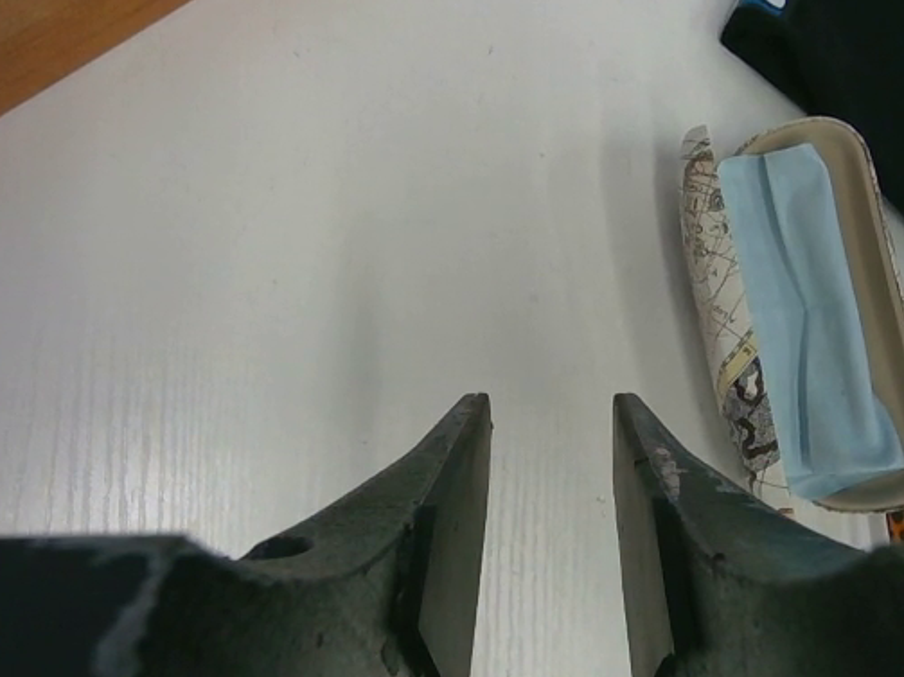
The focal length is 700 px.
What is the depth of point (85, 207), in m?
0.219
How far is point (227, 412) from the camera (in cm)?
22.5
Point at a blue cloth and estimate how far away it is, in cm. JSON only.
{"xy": [833, 428], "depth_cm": 27.4}
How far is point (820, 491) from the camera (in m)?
0.282
